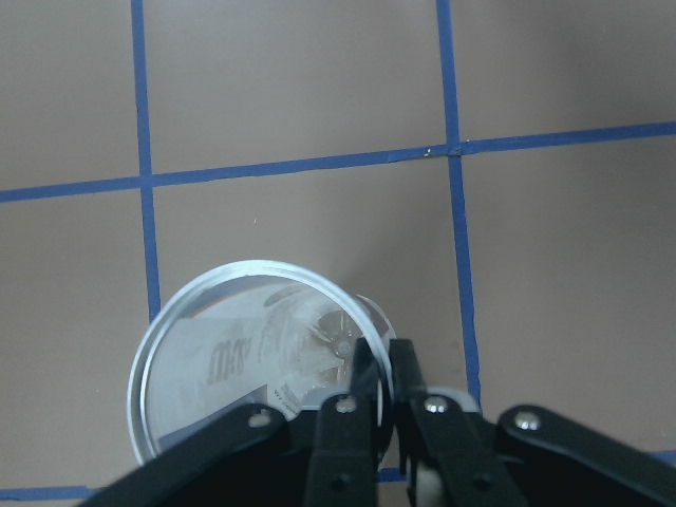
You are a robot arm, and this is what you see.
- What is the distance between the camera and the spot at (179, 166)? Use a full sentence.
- Seen from the camera, the spot at (179, 166) lies at a depth of 38.3 centimetres.
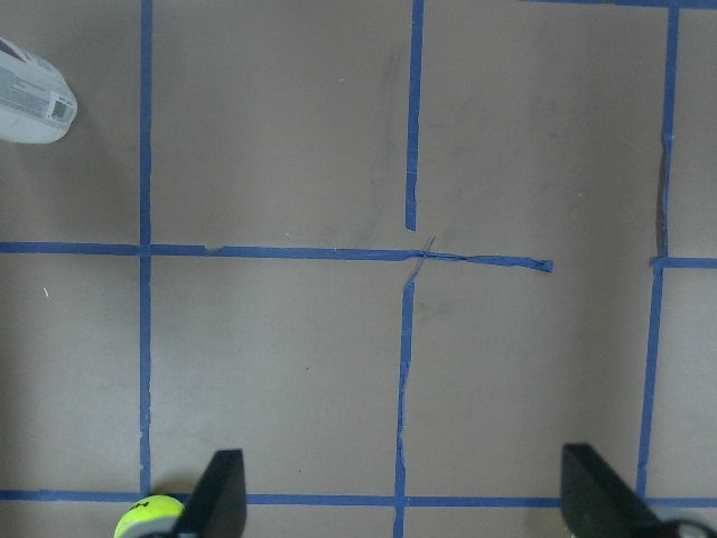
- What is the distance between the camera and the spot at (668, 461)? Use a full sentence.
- Seen from the camera, the spot at (668, 461) lies at a depth of 50.9 centimetres.
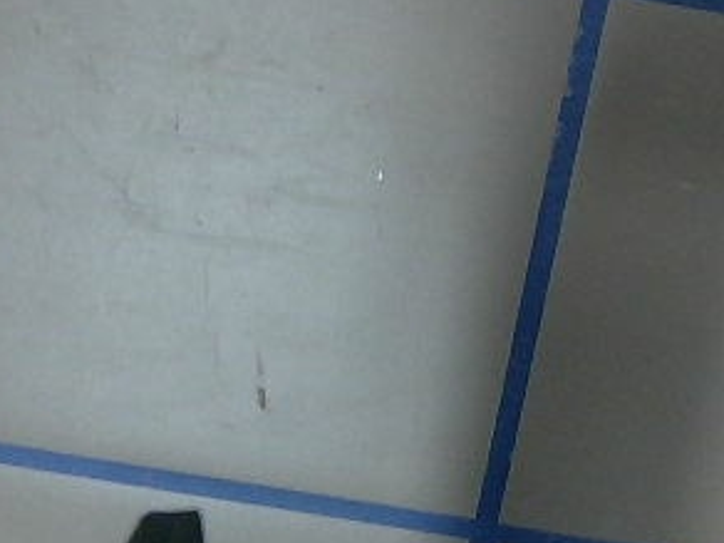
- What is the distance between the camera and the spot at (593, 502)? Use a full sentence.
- Seen from the camera, the spot at (593, 502) lies at a depth of 48.8 centimetres.
